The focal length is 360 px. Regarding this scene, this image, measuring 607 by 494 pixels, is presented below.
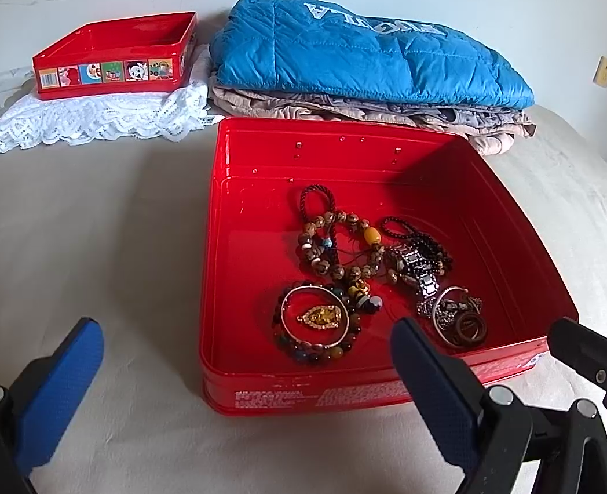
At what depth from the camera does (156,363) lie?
0.205 meters

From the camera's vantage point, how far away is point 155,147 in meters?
0.363

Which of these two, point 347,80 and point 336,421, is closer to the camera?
point 336,421

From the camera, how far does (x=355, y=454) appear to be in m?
0.187

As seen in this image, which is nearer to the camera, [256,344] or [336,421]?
[336,421]

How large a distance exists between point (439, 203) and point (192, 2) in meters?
0.560

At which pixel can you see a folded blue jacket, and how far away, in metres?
(361,59), 0.399 metres

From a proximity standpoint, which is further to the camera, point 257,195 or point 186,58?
point 186,58

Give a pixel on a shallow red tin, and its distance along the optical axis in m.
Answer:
(361, 389), 0.175 m

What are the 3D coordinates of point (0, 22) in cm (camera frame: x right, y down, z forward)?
(-62.5, -47.9, 43.2)

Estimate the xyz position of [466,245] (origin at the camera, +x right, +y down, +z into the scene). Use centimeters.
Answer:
(16.0, 0.0, 32.3)

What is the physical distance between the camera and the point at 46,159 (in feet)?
1.071

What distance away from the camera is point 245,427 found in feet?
0.621

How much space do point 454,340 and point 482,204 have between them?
5.48 inches

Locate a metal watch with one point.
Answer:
(416,265)

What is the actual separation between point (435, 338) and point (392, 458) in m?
0.097

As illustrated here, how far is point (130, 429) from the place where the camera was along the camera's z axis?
173 mm

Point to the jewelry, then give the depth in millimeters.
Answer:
[367,273], 270 millimeters

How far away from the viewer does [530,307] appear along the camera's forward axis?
246 mm

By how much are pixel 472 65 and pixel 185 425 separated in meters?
0.532

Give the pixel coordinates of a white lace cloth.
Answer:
(83, 123)

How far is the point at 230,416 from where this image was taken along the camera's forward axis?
192 millimetres

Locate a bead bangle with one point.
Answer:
[318, 323]
